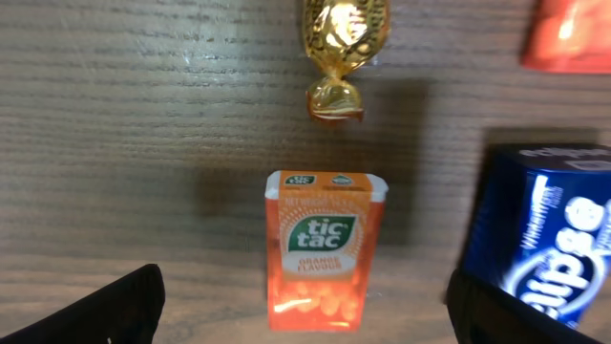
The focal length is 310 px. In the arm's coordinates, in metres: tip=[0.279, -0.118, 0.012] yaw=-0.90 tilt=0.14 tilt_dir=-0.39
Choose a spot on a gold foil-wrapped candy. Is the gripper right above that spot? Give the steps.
Gold foil-wrapped candy: pixel (341, 43)
Going straight down, the gripper lands at: (297, 266)
Error right in the picture ≈ 0.013 m
Error up in the picture ≈ 0.069 m
Picture right, in the arm's axes = (cos(yaw), sin(yaw)) = (cos(-0.90), sin(-0.90)) = (0.622, -0.783)
Picture up, in the arm's axes = (-sin(yaw), cos(yaw)) = (0.783, 0.622)
Move = error right × picture right + error up × picture up = 0.013 × (0.622, -0.783) + 0.069 × (0.783, 0.622) = (0.062, 0.033) m
Goal = tip + move = (0.279, -0.118) + (0.062, 0.033) = (0.341, -0.085) m
Length of the move = √(0.062² + 0.033²) = 0.070 m
Lined up (within 0.02 m)? 0.070 ≥ 0.02, so no
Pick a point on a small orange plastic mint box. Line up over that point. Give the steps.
Small orange plastic mint box: pixel (325, 250)
Going straight down, the gripper lands at: (297, 266)
Error right in the picture ≈ 0.009 m
Error up in the picture ≈ 0.006 m
Picture right, in the arm's axes = (cos(yaw), sin(yaw)) = (cos(-0.90), sin(-0.90)) = (0.622, -0.783)
Picture up, in the arm's axes = (-sin(yaw), cos(yaw)) = (0.783, 0.622)
Move = error right × picture right + error up × picture up = 0.009 × (0.622, -0.783) + 0.006 × (0.783, 0.622) = (0.010, -0.003) m
Goal = tip + move = (0.279, -0.118) + (0.010, -0.003) = (0.289, -0.121) m
Length of the move = √(0.010² + (-0.003)²) = 0.010 m
Lined up before moving (within 0.02 m)? 0.010 < 0.02, so yes
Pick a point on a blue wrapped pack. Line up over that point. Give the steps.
Blue wrapped pack: pixel (548, 243)
Going straight down, the gripper lands at: (297, 266)
Error right in the picture ≈ 0.076 m
Error up in the picture ≈ 0.012 m
Picture right, in the arm's axes = (cos(yaw), sin(yaw)) = (cos(-0.90), sin(-0.90)) = (0.622, -0.783)
Picture up, in the arm's axes = (-sin(yaw), cos(yaw)) = (0.783, 0.622)
Move = error right × picture right + error up × picture up = 0.076 × (0.622, -0.783) + 0.012 × (0.783, 0.622) = (0.057, -0.052) m
Goal = tip + move = (0.279, -0.118) + (0.057, -0.052) = (0.336, -0.170) m
Length of the move = √(0.057² + (-0.052)²) = 0.077 m
Lined up before moving (within 0.02 m)? 0.077 ≥ 0.02, so no
